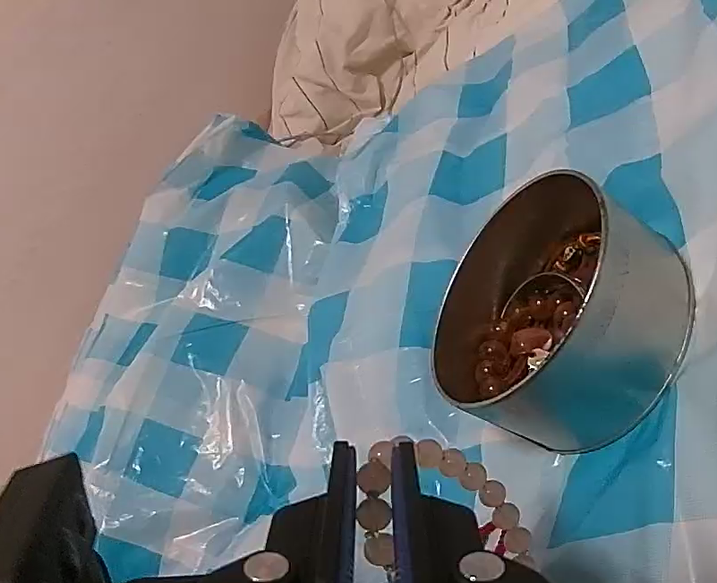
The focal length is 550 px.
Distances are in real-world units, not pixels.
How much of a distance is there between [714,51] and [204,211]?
1.696 ft

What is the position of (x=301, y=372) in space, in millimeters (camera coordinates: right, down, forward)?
(-48, 68, 458)

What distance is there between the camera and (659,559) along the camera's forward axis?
12.3 cm

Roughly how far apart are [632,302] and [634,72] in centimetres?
18.2

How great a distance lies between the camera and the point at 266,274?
51.3 cm

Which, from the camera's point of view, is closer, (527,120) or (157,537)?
(527,120)

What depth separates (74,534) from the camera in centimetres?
15.7

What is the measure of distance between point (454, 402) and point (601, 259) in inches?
3.00

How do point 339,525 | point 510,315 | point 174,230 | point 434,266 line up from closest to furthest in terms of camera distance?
point 339,525 < point 510,315 < point 434,266 < point 174,230

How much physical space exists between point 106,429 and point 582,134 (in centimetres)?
44.6

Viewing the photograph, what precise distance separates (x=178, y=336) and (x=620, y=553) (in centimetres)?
42.8

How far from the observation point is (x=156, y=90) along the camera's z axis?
3.109ft

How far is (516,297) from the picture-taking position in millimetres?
244

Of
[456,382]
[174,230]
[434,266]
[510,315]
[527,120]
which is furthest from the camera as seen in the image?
[174,230]

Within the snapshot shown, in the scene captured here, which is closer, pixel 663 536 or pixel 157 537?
pixel 663 536

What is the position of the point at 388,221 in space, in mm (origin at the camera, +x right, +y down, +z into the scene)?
(21, -49, 387)

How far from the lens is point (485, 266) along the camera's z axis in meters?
0.245

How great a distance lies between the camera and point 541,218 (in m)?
0.228

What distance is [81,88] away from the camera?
2.898ft

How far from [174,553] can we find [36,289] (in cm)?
57.3

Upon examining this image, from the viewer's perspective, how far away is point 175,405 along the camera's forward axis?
450mm

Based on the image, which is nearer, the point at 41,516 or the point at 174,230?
the point at 41,516

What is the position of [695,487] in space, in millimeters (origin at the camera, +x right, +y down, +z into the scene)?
(93, 53, 124)
